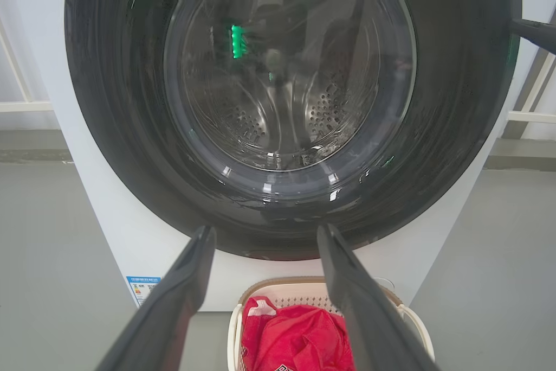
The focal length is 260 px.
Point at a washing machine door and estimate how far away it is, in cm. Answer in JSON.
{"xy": [293, 217], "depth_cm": 38.5}
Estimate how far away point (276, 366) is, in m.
0.39
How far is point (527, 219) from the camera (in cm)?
86.6
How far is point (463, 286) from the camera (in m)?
0.64
